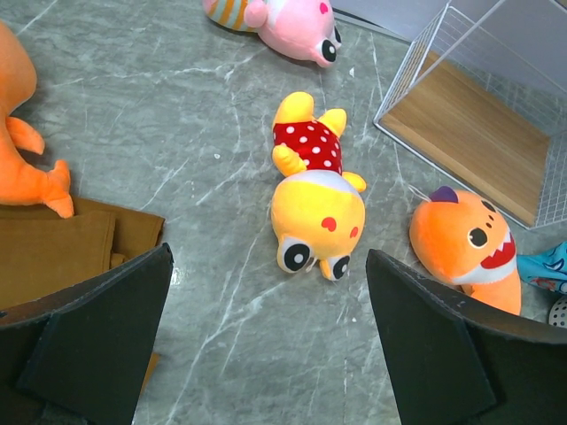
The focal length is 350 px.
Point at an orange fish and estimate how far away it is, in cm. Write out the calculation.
Location: (462, 239)
Opposite edges: (414, 215), (516, 267)
Apparent size = sqrt((516 - 414)**2 + (267 - 215)**2) = 114 px
True size ~ 13.2 cm
Distance from the camera = focal length * true size / apparent size = 350 * 13.2 / 114 = 40.5 cm
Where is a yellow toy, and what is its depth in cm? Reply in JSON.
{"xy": [317, 205], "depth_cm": 34.1}
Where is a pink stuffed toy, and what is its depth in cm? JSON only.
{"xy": [298, 28], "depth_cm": 41.8}
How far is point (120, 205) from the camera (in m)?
0.370
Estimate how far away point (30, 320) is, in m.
0.072
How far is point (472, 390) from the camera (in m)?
0.067
